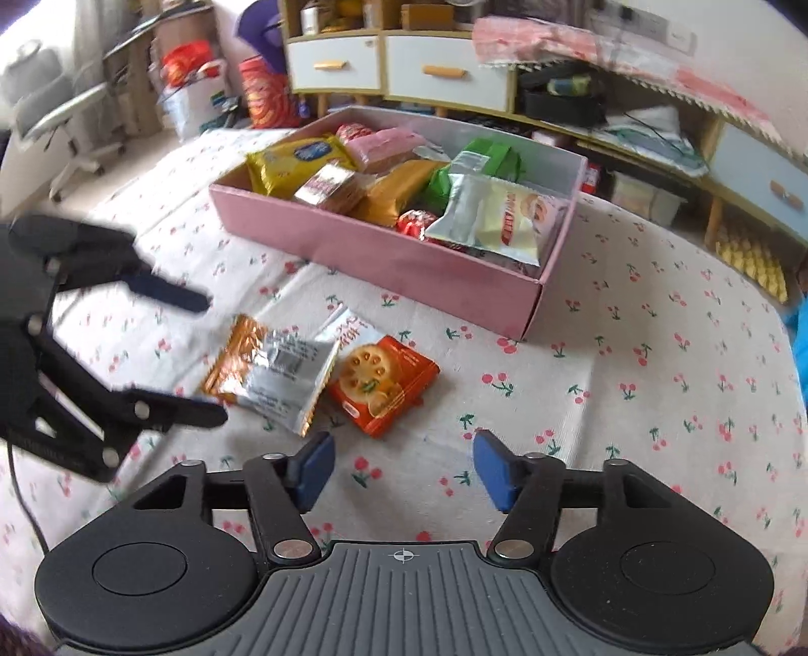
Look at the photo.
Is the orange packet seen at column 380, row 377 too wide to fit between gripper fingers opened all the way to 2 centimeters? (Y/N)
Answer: Y
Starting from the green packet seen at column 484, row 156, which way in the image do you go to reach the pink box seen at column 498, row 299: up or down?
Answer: down
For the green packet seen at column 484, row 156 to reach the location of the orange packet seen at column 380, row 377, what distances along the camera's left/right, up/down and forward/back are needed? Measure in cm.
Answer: 7.2 left, then 15.9 down, then 7.5 back
